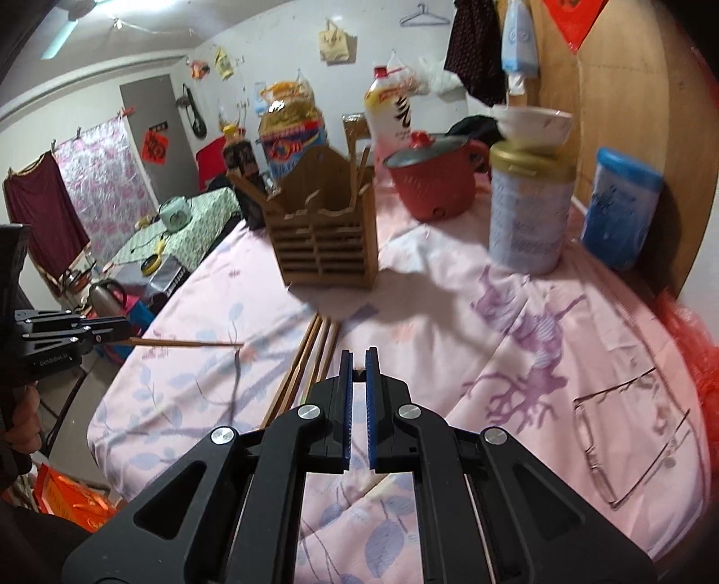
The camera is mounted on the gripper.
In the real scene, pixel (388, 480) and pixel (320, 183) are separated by 0.368 meters, point to point.
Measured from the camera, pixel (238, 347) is 0.348 meters away.
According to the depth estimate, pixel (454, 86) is 1.751 meters from the camera.
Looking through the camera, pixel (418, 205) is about 0.486 meters away.
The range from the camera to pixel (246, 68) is 1.957 meters.
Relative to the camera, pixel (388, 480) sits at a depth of 0.194 meters.
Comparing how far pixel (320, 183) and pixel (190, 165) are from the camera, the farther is pixel (190, 165).
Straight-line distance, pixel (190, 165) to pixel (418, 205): 3.197 meters.
